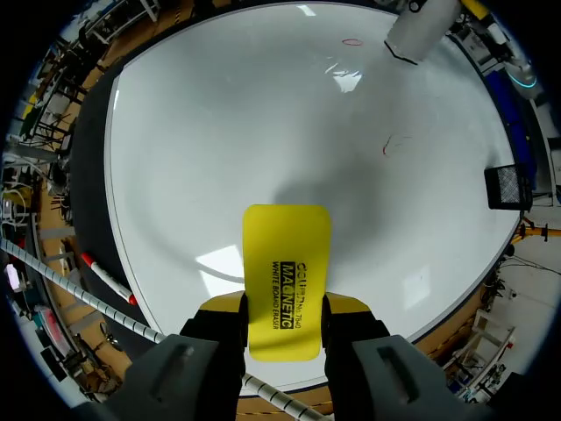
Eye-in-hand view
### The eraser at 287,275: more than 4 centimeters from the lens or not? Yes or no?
Yes.

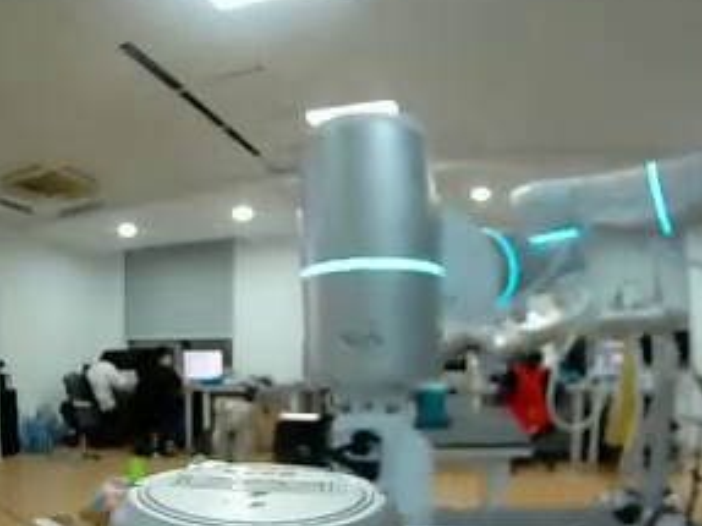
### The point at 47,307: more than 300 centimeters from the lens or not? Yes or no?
Yes.

